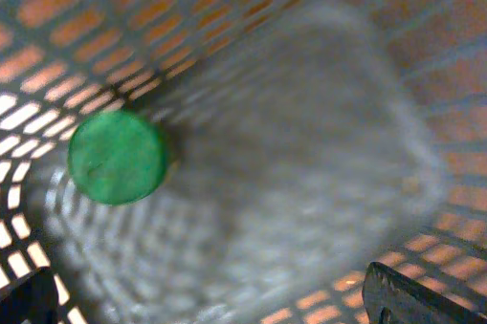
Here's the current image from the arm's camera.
Since the green cap at pixel (119,154) won't move, the basket at pixel (23,65) must go to the right in the image to meet it.
Considering only the image's vertical axis, the way the green cap at pixel (119,154) lies from the basket at pixel (23,65) is down.
